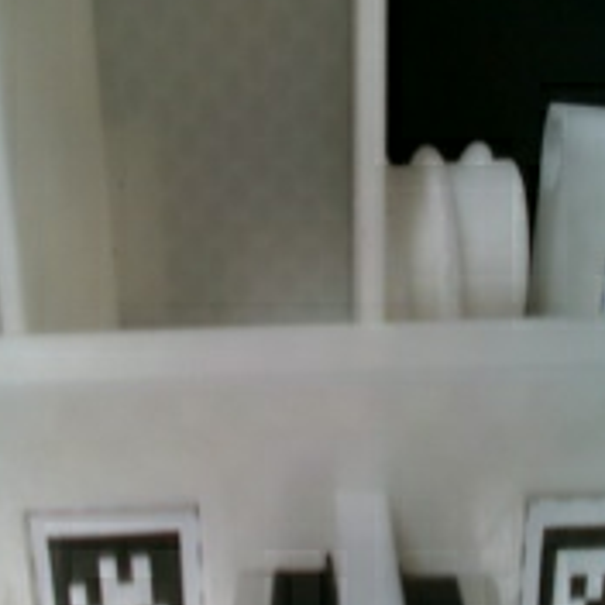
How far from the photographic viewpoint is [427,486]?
2.85 inches

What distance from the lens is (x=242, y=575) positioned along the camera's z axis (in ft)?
0.243

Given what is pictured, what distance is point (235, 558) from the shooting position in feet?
0.244

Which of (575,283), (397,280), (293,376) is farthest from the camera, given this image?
(575,283)

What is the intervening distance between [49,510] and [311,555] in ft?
0.115

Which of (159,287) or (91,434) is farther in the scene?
(159,287)

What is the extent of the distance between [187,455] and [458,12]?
0.087m

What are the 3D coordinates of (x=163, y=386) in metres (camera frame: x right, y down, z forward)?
(-0.018, 0.006, 0.071)

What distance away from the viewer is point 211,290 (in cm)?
13.5

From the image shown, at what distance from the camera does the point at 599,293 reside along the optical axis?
4.68 inches

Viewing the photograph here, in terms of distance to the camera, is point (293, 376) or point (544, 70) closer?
point (293, 376)

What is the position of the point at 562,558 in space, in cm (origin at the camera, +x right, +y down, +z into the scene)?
(3.6, 2.0, 7.4)

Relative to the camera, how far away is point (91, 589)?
0.075 meters

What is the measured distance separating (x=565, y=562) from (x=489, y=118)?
6.9 cm

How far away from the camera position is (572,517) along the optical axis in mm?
73

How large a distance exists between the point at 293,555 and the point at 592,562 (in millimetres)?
42

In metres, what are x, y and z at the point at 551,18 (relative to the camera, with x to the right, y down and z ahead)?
(0.056, -0.036, 0.122)

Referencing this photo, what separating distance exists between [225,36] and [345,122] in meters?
0.030

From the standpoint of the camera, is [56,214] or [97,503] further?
[56,214]

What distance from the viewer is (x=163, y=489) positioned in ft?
0.240

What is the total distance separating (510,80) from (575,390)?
66 millimetres

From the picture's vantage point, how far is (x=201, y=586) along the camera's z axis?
0.247 ft

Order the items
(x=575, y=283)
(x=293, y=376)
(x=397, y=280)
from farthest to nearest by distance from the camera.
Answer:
(x=575, y=283) > (x=397, y=280) > (x=293, y=376)
